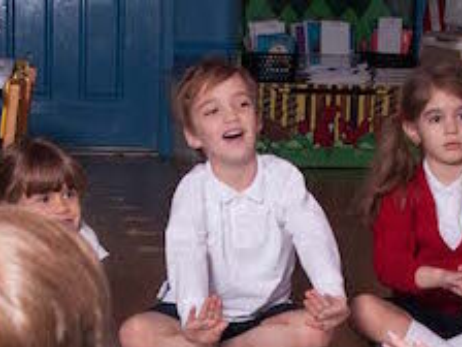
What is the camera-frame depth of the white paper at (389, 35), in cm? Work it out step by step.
Edges: (389, 16), (389, 54)
Real size across the view ≈ 17.8 cm
Size in the image = 54 − 16 = 38 px
Focal length ≈ 1560 px
Distance from the camera = focal length × real size / size in the image = 1560 × 17.8 / 38 = 730.7 cm
